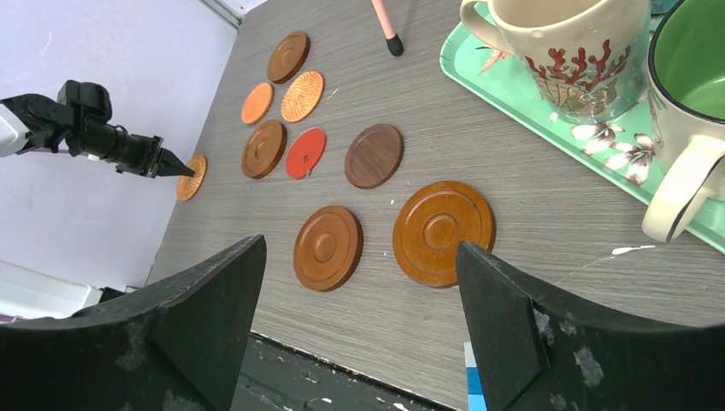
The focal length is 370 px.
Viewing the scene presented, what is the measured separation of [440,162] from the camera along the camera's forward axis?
412 millimetres

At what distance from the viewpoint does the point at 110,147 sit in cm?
61.8

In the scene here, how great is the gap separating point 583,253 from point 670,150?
0.326ft

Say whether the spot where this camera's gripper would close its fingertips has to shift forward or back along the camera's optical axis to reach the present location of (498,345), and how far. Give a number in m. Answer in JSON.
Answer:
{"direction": "back", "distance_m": 0.047}

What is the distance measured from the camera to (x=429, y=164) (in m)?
0.420

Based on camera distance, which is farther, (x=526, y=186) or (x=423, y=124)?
(x=423, y=124)

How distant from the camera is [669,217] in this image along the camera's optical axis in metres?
0.201

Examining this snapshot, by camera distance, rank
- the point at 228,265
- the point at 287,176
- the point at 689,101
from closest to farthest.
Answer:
the point at 228,265 < the point at 689,101 < the point at 287,176

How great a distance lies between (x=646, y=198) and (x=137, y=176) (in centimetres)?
91.1

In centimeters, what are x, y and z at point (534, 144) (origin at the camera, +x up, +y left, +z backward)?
(6.0, -16.3, -35.2)

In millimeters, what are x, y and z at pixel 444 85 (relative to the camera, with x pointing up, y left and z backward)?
(147, -96, -447)

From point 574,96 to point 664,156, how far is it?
0.076 meters

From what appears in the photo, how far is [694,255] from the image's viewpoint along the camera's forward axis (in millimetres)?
254

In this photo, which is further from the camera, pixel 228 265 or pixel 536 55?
pixel 536 55

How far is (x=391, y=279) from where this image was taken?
1.312 ft

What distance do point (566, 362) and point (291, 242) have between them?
47.7 cm

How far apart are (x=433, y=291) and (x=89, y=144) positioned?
1.937ft

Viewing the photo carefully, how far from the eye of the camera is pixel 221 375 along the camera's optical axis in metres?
0.107

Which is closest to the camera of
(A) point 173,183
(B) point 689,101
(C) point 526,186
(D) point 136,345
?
(D) point 136,345

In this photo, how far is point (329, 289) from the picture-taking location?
44.5 cm

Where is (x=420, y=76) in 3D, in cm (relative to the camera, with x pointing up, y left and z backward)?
(16.8, -7.2, -47.6)

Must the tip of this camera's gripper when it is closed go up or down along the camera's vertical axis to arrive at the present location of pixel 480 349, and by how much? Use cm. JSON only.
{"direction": "down", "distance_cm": 2.9}

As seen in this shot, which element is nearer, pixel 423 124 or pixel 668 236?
pixel 668 236

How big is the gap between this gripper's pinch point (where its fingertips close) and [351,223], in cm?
29.9

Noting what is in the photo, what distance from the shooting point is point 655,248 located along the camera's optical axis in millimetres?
269

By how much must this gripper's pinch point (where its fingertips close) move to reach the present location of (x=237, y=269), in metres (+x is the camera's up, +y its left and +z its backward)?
(-0.003, 0.038, 0.030)
